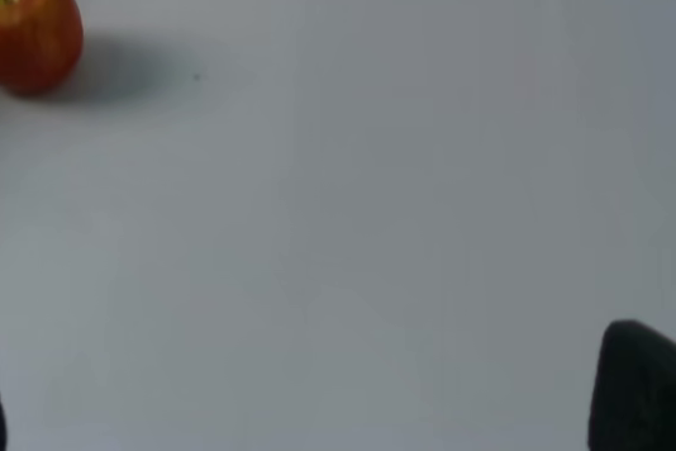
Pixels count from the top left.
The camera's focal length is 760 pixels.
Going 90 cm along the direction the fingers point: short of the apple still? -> nope
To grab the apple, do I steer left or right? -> left
